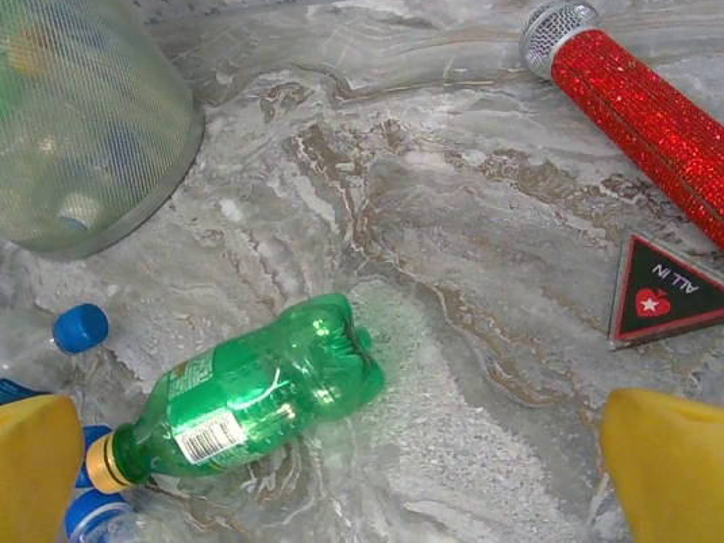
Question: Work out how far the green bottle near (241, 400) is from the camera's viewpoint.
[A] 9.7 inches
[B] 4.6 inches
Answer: [A] 9.7 inches

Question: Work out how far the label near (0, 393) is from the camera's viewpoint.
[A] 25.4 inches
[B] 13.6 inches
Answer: [B] 13.6 inches

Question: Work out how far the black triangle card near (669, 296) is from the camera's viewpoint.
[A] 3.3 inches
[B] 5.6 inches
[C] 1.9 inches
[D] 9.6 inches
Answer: [D] 9.6 inches

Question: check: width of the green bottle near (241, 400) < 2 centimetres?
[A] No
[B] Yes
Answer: [A] No

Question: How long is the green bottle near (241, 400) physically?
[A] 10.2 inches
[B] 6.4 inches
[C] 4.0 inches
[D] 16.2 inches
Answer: [B] 6.4 inches

